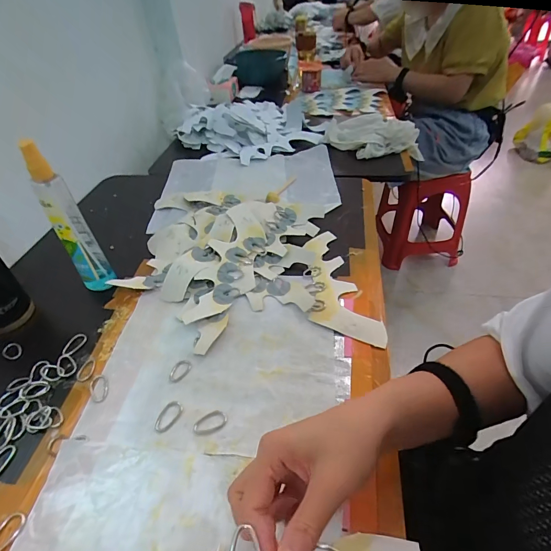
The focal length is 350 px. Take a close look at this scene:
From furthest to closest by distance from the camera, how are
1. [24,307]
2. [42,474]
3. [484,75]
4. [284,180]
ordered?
[484,75]
[284,180]
[24,307]
[42,474]

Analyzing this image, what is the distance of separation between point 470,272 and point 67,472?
1.725 meters

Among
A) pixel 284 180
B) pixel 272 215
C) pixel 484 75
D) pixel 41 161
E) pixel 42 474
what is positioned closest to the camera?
pixel 42 474

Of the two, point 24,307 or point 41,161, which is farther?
point 24,307

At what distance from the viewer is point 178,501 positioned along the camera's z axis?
307 mm

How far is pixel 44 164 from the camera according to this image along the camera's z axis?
40.7 cm

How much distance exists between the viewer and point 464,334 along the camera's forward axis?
52.79 inches

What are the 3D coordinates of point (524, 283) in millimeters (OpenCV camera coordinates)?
(1171, 36, 1637)

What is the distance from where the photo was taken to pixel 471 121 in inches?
49.41

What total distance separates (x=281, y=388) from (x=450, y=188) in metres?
1.408

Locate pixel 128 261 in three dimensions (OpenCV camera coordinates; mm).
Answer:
(-258, -25, 610)

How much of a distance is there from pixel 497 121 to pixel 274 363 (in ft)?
4.907

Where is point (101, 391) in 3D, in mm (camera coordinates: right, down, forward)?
(-198, 132, 394)

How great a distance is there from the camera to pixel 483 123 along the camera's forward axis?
1.289 m

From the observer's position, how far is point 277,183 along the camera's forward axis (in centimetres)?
72.1

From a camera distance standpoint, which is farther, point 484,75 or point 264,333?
point 484,75

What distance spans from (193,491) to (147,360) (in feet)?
0.533

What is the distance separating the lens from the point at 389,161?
806mm

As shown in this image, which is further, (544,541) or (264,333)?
(264,333)

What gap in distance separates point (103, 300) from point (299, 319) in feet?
1.010

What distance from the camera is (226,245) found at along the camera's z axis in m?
0.523

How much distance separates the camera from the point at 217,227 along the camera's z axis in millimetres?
565

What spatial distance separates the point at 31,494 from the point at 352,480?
0.993ft
